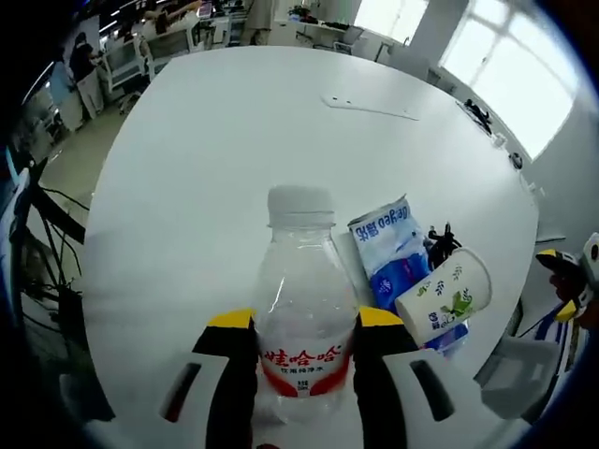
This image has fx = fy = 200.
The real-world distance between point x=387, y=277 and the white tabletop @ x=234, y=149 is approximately 25 cm.
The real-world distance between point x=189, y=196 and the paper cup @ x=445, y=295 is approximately 28 cm.
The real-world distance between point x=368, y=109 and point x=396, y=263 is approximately 37 cm.
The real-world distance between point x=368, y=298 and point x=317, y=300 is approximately 14 cm.
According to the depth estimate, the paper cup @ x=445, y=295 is 12 cm from the camera.
